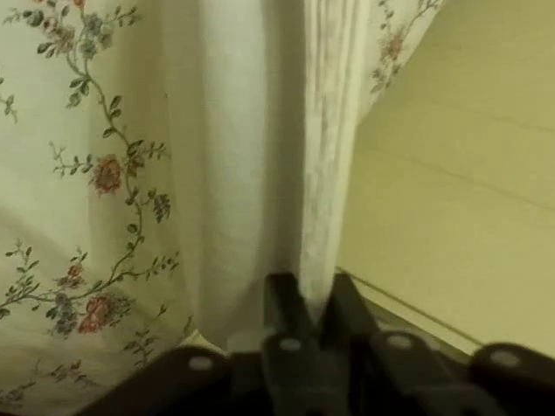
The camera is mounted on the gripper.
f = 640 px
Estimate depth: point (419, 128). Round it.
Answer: 70 centimetres
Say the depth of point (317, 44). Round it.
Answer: 15 centimetres
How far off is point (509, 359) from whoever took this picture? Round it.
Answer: 12 centimetres
